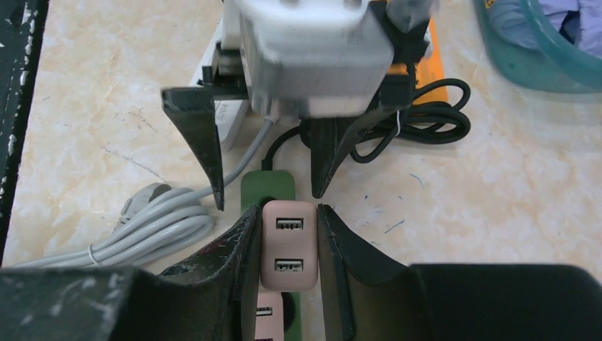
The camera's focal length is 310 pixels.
Input: I want to know how far point (9,205) is from point (501,231).
A: 67 centimetres
B: 45 centimetres
Output: B
Input: Between point (184,177) and point (413,230), what's the distance?
A: 98 centimetres
B: 47 centimetres
C: 206 centimetres
D: 22 centimetres
Output: D
Input: Which is farther from the spot the photo was taken from, point (529,63) or point (328,168)?
A: point (328,168)
B: point (529,63)
Output: B
Input: what is distance of point (9,205) to the camera
A: 36 centimetres
B: 17 centimetres
C: 25 centimetres
D: 12 centimetres
Output: C
Input: Tell me the distance from the viewpoint to point (448,122).
A: 15 centimetres
B: 29 centimetres
Output: B
